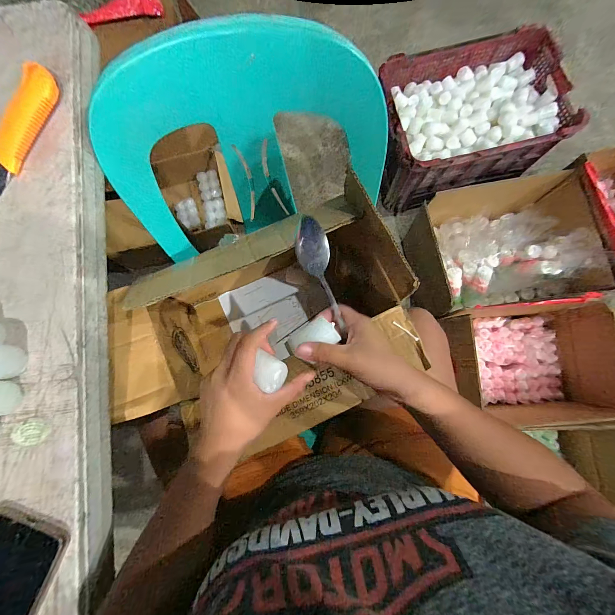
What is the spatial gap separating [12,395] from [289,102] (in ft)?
1.532

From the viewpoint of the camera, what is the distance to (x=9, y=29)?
0.387 meters

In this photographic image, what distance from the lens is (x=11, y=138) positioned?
0.343m

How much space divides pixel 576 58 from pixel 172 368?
180.1cm

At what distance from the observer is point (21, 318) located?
0.320 m

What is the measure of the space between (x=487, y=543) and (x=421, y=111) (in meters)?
1.050

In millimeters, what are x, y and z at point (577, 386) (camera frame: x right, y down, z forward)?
(713, 208, 783)

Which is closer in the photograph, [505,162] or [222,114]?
[222,114]

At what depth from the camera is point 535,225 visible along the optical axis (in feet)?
2.489

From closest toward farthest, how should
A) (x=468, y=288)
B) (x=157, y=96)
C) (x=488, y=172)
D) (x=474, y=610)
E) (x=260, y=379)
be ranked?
(x=474, y=610) < (x=260, y=379) < (x=157, y=96) < (x=468, y=288) < (x=488, y=172)

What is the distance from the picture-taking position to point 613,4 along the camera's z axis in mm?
1077

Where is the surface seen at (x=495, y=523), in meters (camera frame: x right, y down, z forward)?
(0.137, 0.158, 0.216)

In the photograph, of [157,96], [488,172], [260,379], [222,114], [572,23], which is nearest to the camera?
[260,379]

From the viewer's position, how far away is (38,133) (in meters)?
0.353

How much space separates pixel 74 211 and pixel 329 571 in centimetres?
43.4

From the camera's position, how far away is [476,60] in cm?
91.0

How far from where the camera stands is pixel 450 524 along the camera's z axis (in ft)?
0.720

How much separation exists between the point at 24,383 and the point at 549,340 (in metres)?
1.129

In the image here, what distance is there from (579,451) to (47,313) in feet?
3.768

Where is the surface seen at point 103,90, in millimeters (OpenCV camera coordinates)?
(-230, -245, 335)

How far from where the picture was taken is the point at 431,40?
1.287m

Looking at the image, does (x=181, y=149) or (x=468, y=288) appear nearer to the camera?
(x=468, y=288)
